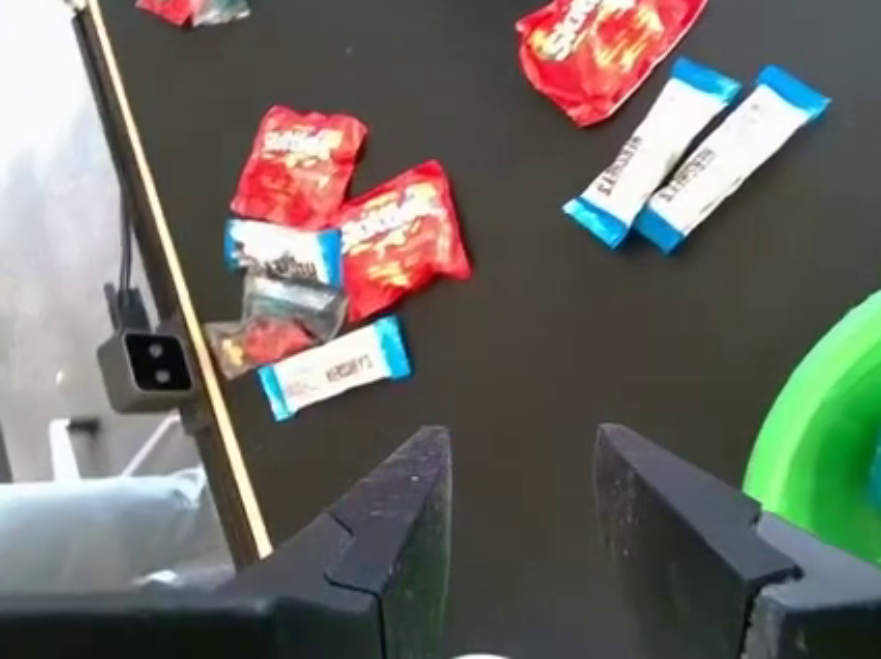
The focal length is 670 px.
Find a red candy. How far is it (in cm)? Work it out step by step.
Position in the image: (305, 144)
Opposite edges: (279, 222), (318, 115)
Size in the image = sqrt((318 - 279)^2 + (222 - 115)^2) = 114 px
Physical size ≈ 7.1 cm
Distance = focal length * physical size / size in the image = 670 * 7.1 / 114 = 41.7 cm
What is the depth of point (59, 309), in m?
1.775
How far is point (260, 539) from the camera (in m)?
0.416
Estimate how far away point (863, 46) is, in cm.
29.8
